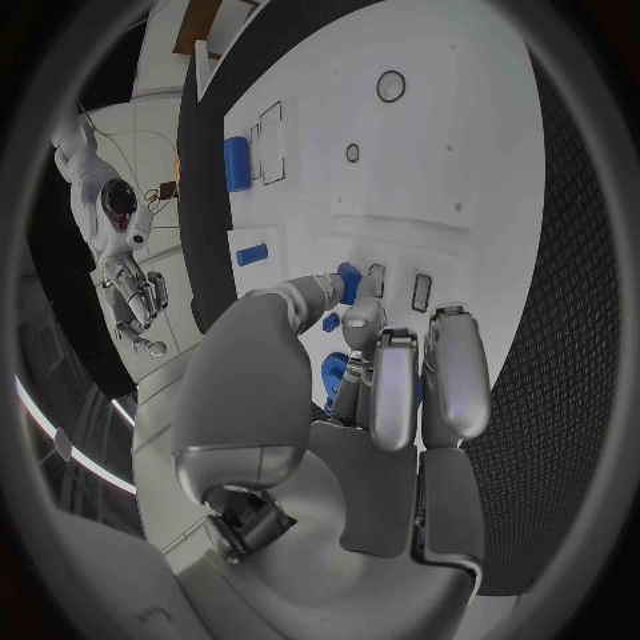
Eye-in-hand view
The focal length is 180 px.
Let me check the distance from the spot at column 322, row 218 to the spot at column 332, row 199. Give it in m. 0.022 meters
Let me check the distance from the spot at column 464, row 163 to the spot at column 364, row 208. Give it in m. 0.073 meters
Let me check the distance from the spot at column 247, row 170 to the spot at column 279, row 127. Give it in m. 0.072 meters
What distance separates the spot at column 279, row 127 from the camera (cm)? 14.2 centimeters
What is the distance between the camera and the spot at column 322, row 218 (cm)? 15.5 centimeters
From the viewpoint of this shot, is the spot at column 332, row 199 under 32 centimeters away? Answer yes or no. yes
